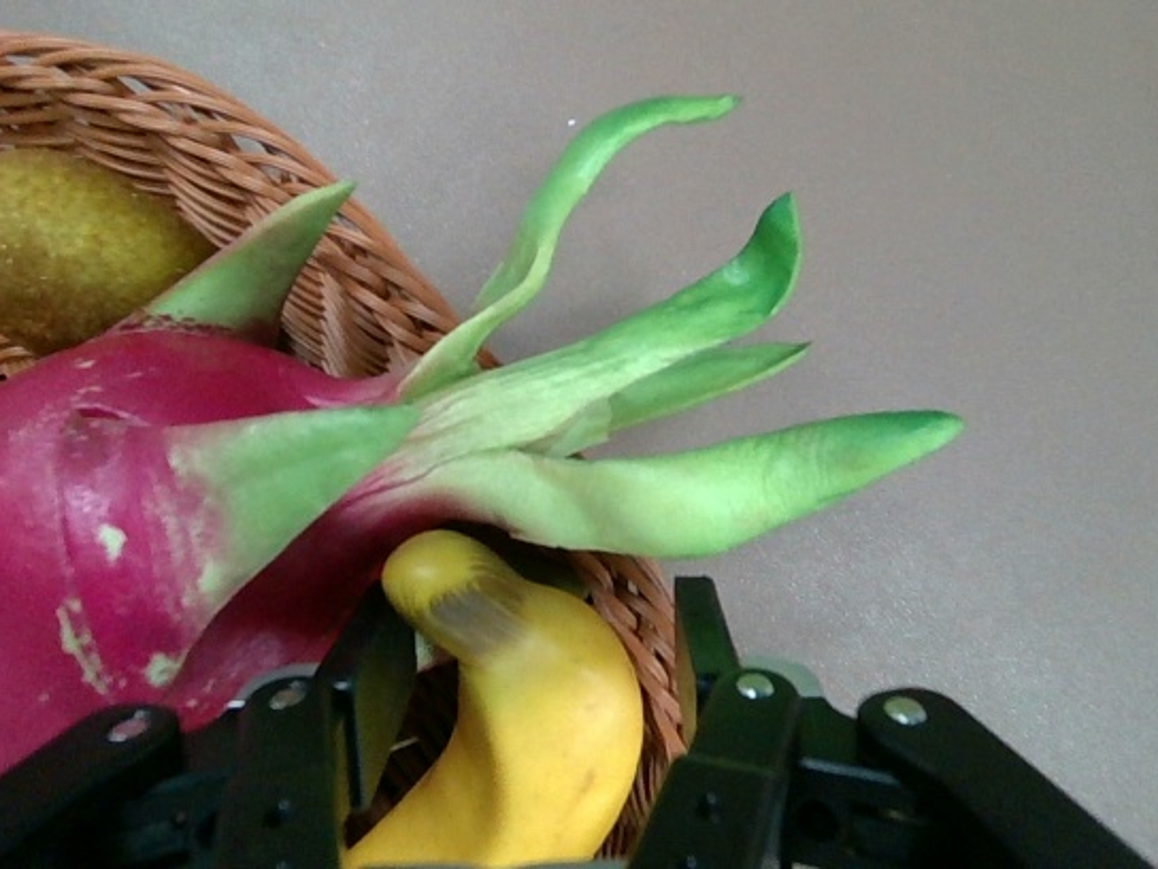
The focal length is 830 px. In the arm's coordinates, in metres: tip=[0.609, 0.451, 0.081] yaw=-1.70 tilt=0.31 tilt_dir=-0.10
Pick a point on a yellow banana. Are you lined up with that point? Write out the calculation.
Yellow banana: pixel (535, 772)
Spot straight below the gripper: (544, 661)
Gap right in the picture ≈ -0.001 m
Gap up in the picture ≈ -0.016 m
Picture right, in the arm's axes = (cos(yaw), sin(yaw)) = (cos(-1.70), sin(-1.70)) = (-0.129, -0.992)
Picture up, in the arm's axes = (-sin(yaw), cos(yaw)) = (0.992, -0.129)
Move = gap right × picture right + gap up × picture up = -0.001 × (-0.129, -0.992) + (-0.016) × (0.992, -0.129) = (-0.016, 0.003) m
New position = tip + move = (0.609, 0.451) + (-0.016, 0.003) = (0.593, 0.454) m
Length of the move = √((-0.016)² + 0.003²) = 0.016 m
Lined up (within 0.02 m)? 0.016 < 0.02, so yes
